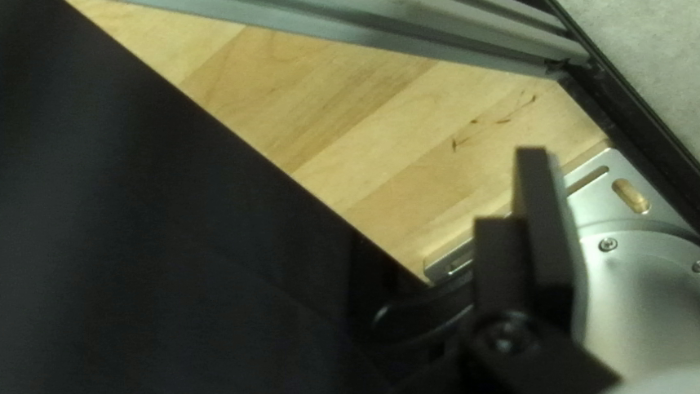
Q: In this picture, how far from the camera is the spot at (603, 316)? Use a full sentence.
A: In this image, the depth of the spot at (603, 316) is roughly 42.2 centimetres.
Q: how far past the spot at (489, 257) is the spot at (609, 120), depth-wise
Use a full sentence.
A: Measured from the camera, the spot at (609, 120) sits behind the spot at (489, 257) by 26.3 centimetres.
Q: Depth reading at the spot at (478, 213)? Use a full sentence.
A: The spot at (478, 213) is at a depth of 45.6 centimetres.
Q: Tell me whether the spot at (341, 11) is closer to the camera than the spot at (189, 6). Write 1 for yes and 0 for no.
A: 0
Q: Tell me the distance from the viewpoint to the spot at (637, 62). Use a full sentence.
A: The spot at (637, 62) has a depth from the camera of 39.2 centimetres.
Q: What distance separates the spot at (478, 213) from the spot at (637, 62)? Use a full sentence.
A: The 3D distance between the spot at (478, 213) and the spot at (637, 62) comes to 11.6 centimetres.
